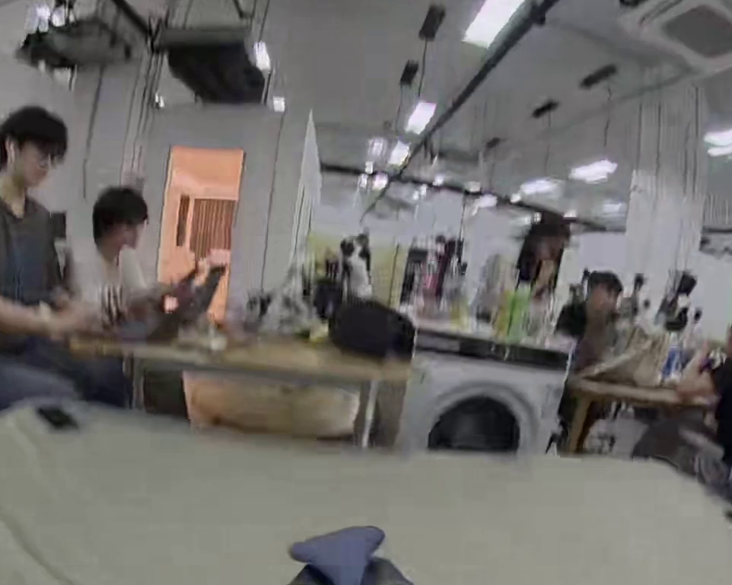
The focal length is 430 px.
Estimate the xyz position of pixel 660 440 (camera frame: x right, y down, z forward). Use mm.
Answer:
(1356, 607, 1601)

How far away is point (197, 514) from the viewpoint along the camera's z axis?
0.624 meters

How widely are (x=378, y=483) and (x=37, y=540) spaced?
67.4cm

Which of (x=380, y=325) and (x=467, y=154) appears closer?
(x=380, y=325)

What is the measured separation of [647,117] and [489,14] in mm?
4318

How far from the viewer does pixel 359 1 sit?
19.855 ft

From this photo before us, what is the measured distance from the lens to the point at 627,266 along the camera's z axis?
20.888ft

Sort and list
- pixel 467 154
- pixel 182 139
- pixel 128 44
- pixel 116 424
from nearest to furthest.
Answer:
pixel 116 424 → pixel 128 44 → pixel 182 139 → pixel 467 154

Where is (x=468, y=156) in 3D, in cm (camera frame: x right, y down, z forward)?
(207.2, -281.7, 853.2)

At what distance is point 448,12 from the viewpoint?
6100 millimetres

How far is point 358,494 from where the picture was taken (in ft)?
2.647

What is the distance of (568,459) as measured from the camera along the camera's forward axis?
114.8cm

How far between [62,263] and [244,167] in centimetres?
500.2

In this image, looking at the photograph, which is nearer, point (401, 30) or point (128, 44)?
point (128, 44)

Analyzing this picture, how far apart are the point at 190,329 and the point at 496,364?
98.3 centimetres

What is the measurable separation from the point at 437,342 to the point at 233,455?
2.495ft

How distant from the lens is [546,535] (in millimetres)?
719

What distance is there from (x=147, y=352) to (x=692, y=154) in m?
7.917

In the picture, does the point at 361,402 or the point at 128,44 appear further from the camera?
the point at 128,44

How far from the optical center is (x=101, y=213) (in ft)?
4.799

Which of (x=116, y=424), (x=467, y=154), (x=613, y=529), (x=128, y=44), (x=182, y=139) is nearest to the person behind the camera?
(x=613, y=529)

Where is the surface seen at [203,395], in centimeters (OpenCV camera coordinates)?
(-64.0, 39.1, 158.7)

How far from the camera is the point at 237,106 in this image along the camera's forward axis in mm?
5906
